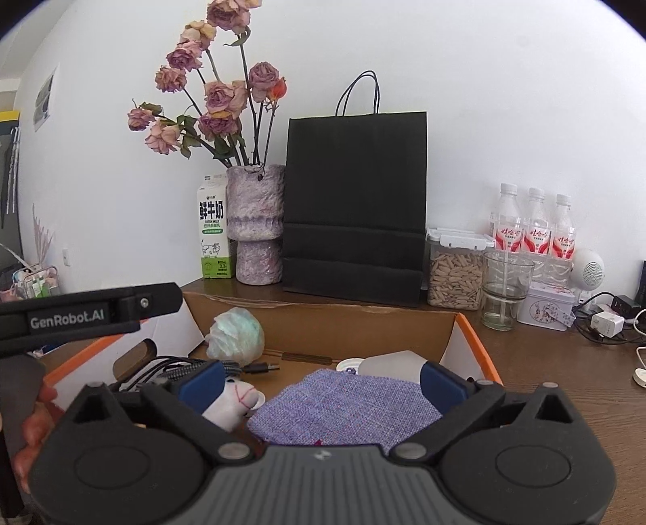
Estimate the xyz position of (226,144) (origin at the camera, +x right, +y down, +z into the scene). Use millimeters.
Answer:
(-196, -296, 531)

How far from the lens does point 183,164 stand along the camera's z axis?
0.710 metres

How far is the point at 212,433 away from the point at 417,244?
45.3 cm

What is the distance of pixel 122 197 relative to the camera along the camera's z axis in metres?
0.836

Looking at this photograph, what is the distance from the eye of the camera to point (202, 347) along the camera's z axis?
1.157 feet

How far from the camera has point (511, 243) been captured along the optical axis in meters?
0.455

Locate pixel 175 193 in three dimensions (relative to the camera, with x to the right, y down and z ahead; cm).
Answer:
(-42.3, -27.9, 74.8)

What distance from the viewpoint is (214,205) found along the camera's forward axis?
1.970 ft

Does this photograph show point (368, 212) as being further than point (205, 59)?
No

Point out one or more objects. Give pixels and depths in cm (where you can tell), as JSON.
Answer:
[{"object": "brown table", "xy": [565, 387]}, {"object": "cardboard box", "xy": [323, 319], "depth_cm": 32.3}]

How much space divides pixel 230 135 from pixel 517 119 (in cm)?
55.5

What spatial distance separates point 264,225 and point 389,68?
0.417 meters

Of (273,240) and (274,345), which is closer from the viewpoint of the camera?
(274,345)

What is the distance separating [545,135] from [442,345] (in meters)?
0.491

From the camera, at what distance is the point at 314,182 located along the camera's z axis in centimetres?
50.0

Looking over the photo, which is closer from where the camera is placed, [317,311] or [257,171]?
[317,311]

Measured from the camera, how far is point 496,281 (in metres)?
0.406

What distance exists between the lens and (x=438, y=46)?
16.72 inches
